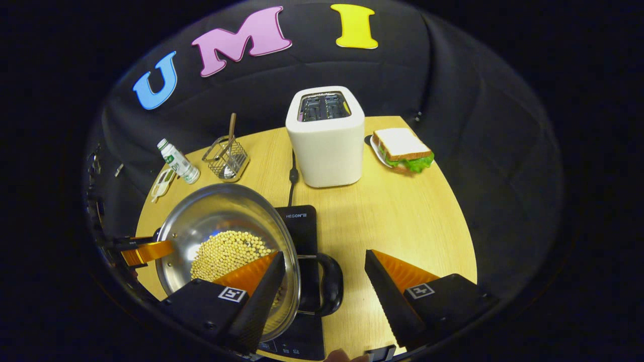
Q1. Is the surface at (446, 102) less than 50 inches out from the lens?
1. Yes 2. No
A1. 1

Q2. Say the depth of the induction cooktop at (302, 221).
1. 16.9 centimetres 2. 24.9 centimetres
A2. 2

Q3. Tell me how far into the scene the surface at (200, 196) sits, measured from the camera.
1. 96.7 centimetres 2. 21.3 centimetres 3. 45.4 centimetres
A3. 2

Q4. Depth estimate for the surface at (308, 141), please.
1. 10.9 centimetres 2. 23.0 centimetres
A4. 2

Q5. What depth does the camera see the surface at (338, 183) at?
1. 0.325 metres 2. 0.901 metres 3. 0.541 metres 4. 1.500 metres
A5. 1

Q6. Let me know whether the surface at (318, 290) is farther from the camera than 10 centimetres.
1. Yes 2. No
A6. 1

